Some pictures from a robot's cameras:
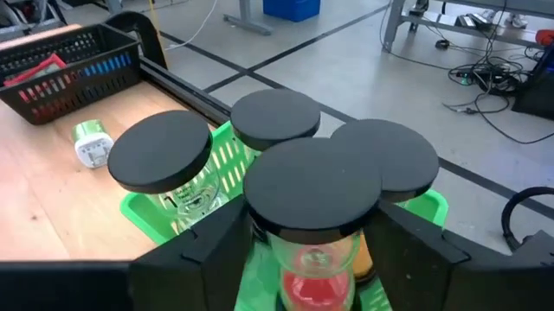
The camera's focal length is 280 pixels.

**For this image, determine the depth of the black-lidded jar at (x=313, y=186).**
Maybe 0.09 metres.

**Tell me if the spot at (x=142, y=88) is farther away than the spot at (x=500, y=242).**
no

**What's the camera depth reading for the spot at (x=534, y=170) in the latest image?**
Maybe 1.32 metres.

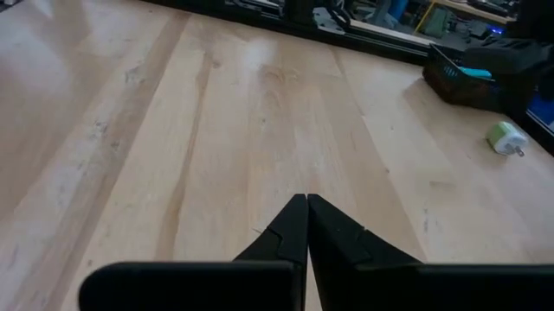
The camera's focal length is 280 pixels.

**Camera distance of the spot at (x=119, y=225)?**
The spot at (x=119, y=225) sits about 0.17 metres away.

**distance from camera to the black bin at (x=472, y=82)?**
About 0.41 metres.

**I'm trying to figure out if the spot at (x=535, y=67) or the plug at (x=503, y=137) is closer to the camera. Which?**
The spot at (x=535, y=67) sits closer.

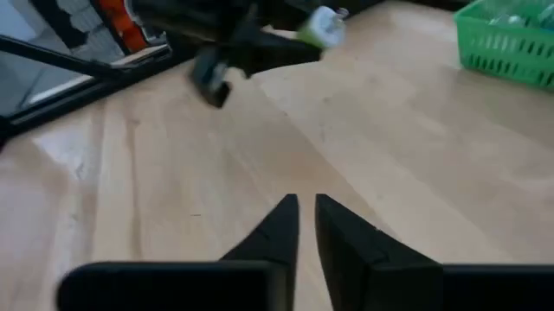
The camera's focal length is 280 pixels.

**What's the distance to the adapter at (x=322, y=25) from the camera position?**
Depth: 0.24 metres.

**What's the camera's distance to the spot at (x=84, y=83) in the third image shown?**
Its depth is about 0.54 metres.

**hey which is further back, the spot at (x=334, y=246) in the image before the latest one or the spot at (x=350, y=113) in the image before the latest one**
Farther: the spot at (x=350, y=113) in the image before the latest one

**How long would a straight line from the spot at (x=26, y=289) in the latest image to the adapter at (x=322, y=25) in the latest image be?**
0.35 metres or so.

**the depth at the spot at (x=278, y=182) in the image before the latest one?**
About 0.23 metres from the camera.

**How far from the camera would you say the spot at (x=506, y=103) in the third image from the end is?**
Roughly 1.73 metres.

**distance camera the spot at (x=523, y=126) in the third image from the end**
1.56 metres, roughly.

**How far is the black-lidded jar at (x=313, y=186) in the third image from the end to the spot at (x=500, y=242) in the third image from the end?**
roughly 1.33 metres

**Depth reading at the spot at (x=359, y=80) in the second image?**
The depth is 0.42 metres.

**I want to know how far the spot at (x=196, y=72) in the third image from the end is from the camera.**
Maybe 2.15 metres.

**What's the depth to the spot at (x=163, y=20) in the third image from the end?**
It's about 2.94 metres away.

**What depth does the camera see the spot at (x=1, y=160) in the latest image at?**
0.45 metres from the camera.

